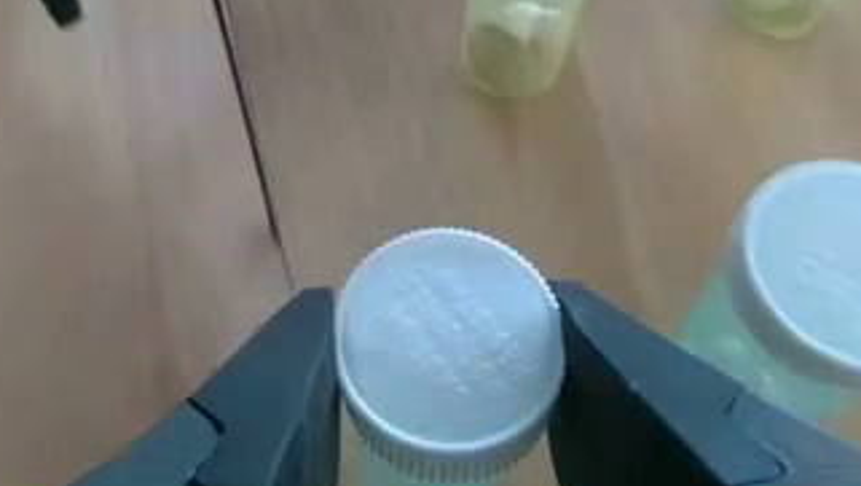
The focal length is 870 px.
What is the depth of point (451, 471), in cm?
9.0
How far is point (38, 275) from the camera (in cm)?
32.4
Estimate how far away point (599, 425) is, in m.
0.081
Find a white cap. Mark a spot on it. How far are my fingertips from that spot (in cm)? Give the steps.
Where the fingertips would meet: at (449, 322), depth ≈ 10.9 cm
White cap: at (449, 310), depth ≈ 9.6 cm
Ahead = object depth - fingertip depth = 9.6 - 10.9 = -1.3 cm
Right of the fingertips ≈ -0.1 cm
Down from the fingertips ≈ -0.4 cm
Total distance = √(ahead² + right² + down²) = √((-1.3)² + (-0.1)² + (-0.4)²) = 1.4 cm
